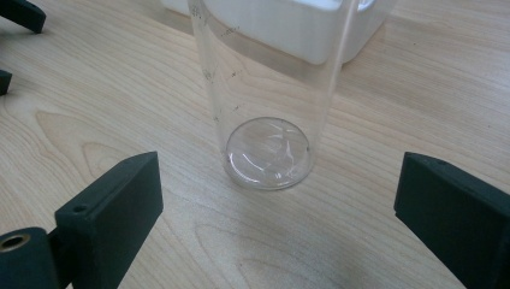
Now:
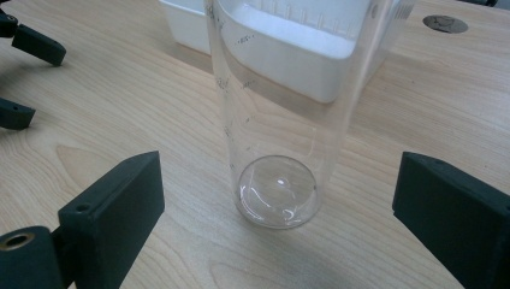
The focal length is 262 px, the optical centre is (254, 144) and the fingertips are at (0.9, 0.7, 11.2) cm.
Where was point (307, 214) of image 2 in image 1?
[299, 176]
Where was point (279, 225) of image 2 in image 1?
[269, 187]
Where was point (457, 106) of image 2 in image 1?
[460, 67]
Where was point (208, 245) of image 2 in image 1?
[194, 206]
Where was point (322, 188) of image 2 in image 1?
[315, 149]
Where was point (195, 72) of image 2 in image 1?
[184, 38]
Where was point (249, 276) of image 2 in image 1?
[236, 237]
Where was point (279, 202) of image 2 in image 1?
[270, 164]
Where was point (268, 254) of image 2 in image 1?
[257, 215]
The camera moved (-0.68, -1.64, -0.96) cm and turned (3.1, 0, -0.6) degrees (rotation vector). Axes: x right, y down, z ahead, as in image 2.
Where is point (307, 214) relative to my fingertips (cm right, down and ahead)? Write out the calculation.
Same point in image 1: (299, 176)
Lens distortion: small
With the camera's turn undone = (299, 176) rotated by (-3.1, 0, 0.6) degrees = (299, 191)
Shift in y = 191 - 214 = -23 px
Pixels from centre = 191 - 144 = 47 px
Depth = (focal length * move down - pixels from centre * move ahead) / shift = (262 * (-1.64) - 47 * (-0.96)) / (-23) = (-429.68 - (-45.12)) / (-23) = -384.56 / (-23) = 16.7 cm
Right of the camera = (x - centre x) * depth / focal length = (307 - 254) * 16.7 / 262 = 3.4 cm
Down from the camera = (y - centre y) * depth / focal length = (214 - 144) * 16.7 / 262 = 4.5 cm
Offset = (right, down, depth) - fingertips = (3.4, 4.5, 16.7) - (0.9, 0.7, 11.2) = (2.5, 3.8, 5.5) cm
Would the fingertips close on that exact spot? no
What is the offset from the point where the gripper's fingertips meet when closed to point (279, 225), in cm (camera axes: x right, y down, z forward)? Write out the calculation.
Same point in image 1: (269, 187)
Lens distortion: small
With the camera's turn undone = (269, 187) rotated by (-3.1, 0, 0.6) degrees = (269, 202)
Shift in y = 202 - 225 = -23 px
Pixels from centre = 202 - 144 = 58 px
Depth = (focal length * move down - pixels from centre * move ahead) / shift = (262 * (-1.64) - 58 * (-0.96)) / (-23) = (-429.68 - (-55.68)) / (-23) = -374 / (-23) = 16.3 cm
Right of the camera = (x - centre x) * depth / focal length = (279 - 254) * 16.3 / 262 = 1.6 cm
Down from the camera = (y - centre y) * depth / focal length = (225 - 144) * 16.3 / 262 = 5.0 cm
Offset = (right, down, depth) - fingertips = (1.6, 5.0, 16.3) - (0.9, 0.7, 11.2) = (0.7, 4.3, 5.1) cm
Would the fingertips close on that exact spot? no
